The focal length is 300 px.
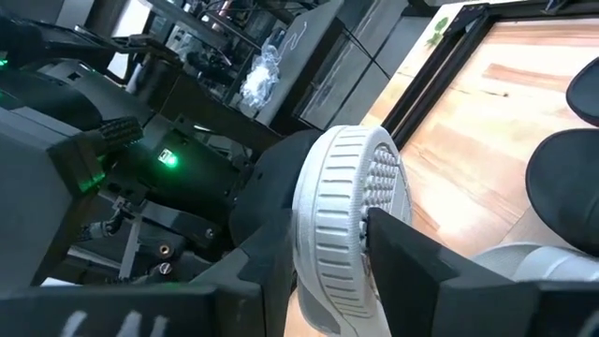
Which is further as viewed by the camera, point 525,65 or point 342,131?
point 525,65

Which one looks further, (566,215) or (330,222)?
(566,215)

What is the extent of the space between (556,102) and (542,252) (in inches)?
8.97

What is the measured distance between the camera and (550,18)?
406 mm

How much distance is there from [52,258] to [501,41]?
1.885ft

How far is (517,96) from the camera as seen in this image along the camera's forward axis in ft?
1.30

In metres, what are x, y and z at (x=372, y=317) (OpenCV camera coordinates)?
(0.026, 0.057, 0.116)

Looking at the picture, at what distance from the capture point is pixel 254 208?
13.6 cm

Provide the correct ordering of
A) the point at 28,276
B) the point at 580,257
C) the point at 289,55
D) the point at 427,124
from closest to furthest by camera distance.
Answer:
the point at 28,276
the point at 580,257
the point at 427,124
the point at 289,55

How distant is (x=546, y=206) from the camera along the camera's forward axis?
0.783 feet

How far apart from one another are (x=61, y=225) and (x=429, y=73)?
58.8 cm

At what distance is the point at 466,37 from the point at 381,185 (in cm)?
51.3

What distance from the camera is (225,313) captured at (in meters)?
0.04

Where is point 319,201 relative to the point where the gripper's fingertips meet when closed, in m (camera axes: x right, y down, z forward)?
(-0.005, -0.007, -0.003)

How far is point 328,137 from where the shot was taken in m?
0.12

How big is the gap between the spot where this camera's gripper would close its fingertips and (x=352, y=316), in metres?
0.04

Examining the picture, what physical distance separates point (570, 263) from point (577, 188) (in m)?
0.06

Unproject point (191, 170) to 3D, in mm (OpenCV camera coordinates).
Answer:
(-61, 1, 162)

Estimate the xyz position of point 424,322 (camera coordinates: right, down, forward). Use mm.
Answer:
(26, 33, 65)

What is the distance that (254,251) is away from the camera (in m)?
0.07

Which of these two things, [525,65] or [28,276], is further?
[525,65]

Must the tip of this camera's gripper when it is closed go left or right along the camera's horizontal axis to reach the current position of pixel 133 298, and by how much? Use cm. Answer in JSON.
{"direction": "left", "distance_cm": 3.0}

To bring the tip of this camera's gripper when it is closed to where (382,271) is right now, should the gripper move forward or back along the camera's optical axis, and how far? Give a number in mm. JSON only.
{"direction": "back", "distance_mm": 20}

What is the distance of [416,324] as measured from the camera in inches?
2.72

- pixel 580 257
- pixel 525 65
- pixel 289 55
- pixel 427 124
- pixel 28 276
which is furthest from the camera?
pixel 289 55

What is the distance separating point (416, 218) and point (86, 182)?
428 millimetres

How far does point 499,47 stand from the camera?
18.14 inches
